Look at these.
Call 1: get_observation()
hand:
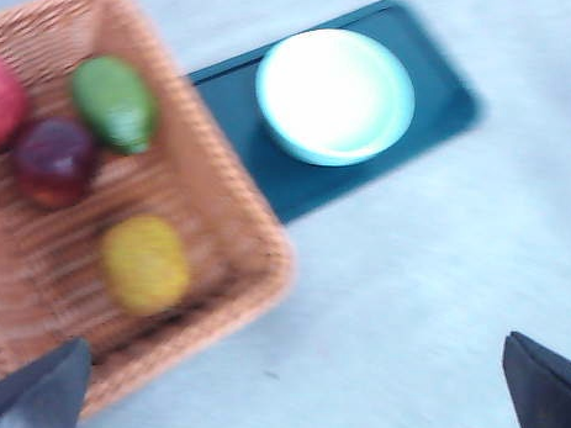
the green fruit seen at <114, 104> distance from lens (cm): 41.1
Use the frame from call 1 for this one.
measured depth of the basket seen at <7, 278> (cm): 39.1
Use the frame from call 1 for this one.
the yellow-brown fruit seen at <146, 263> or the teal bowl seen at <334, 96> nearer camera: yellow-brown fruit
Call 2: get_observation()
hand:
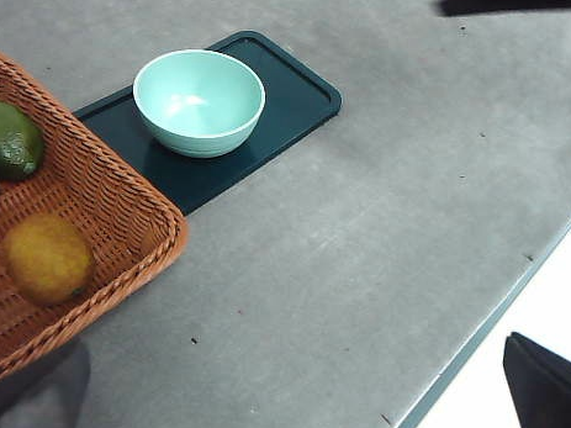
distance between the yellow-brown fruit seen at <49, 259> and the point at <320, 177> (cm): 26.1
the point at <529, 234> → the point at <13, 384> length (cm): 52.4
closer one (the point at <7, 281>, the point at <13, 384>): point at <13, 384>
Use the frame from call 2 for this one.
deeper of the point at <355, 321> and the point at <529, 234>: point at <529, 234>
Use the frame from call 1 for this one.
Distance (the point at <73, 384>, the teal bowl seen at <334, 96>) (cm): 42.4
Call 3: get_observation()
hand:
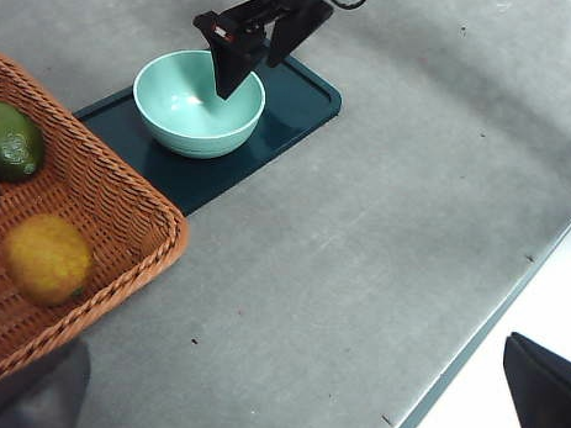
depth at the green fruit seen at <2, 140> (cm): 45.8
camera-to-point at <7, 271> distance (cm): 41.7
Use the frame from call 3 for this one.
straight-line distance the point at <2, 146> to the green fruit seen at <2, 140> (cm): 0.6
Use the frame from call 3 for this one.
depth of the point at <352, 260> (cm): 49.8
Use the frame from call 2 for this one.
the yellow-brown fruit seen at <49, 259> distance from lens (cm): 40.5
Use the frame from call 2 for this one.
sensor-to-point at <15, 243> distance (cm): 40.9
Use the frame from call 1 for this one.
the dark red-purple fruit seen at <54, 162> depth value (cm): 38.3
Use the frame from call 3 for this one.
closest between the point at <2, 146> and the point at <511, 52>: point at <2, 146>
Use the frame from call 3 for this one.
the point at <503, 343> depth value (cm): 46.8
